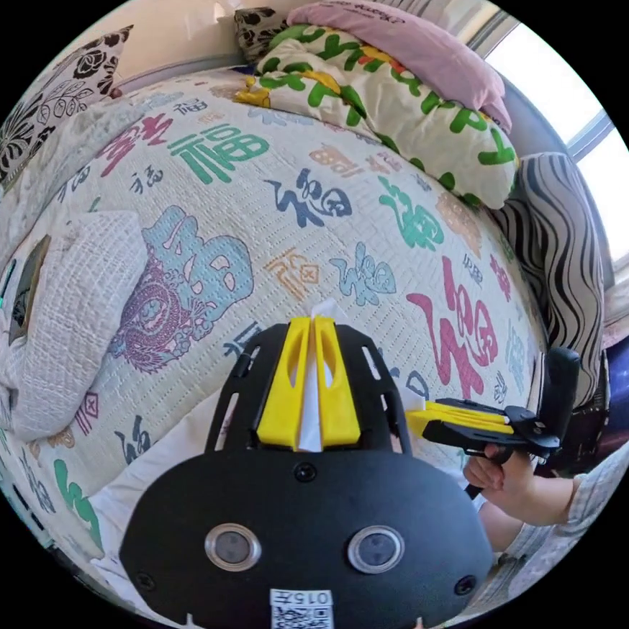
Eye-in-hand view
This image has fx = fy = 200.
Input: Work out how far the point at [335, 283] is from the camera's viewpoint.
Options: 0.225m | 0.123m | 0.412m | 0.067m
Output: 0.225m
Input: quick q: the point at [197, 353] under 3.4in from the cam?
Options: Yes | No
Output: No
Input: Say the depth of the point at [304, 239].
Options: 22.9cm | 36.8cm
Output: 22.9cm
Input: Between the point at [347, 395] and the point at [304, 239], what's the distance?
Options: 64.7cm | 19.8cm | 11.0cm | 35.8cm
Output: 19.8cm
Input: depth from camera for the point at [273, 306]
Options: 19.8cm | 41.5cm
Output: 19.8cm
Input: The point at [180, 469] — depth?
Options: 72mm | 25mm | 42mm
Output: 42mm
